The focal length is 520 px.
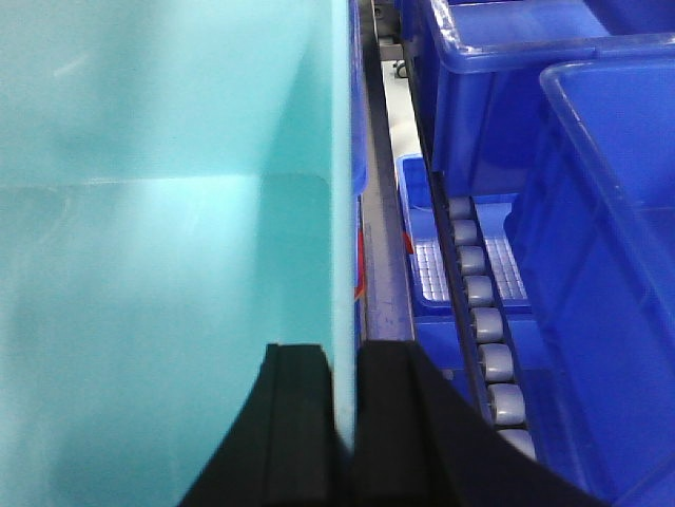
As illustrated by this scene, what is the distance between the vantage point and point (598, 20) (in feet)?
2.611

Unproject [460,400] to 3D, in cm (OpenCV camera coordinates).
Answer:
(2.2, 2.9, 9.3)

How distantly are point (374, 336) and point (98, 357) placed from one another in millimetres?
247

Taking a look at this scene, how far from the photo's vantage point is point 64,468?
230 millimetres

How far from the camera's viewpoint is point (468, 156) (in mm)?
530

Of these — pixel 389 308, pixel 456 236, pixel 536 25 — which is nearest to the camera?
pixel 389 308

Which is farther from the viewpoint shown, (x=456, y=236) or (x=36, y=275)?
(x=456, y=236)

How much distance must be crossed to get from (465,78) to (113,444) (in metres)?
0.381

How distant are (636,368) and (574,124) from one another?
166mm

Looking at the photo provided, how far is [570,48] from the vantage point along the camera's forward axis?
0.418 metres

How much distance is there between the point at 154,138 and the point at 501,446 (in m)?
0.184

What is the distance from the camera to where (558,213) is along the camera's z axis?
402 millimetres

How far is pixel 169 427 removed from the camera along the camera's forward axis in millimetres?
230

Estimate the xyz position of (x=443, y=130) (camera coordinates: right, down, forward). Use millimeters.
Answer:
(107, -108, 527)

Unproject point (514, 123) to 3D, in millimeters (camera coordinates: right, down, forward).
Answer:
(165, -107, 490)

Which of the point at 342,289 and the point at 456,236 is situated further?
the point at 456,236

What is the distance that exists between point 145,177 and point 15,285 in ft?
0.227

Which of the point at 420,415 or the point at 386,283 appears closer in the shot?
the point at 420,415

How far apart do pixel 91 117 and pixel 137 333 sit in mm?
90

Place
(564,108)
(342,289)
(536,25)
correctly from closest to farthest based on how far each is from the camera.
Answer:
1. (342,289)
2. (564,108)
3. (536,25)

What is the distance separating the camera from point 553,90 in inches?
15.56

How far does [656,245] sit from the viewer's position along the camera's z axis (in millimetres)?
279

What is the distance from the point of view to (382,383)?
0.099m
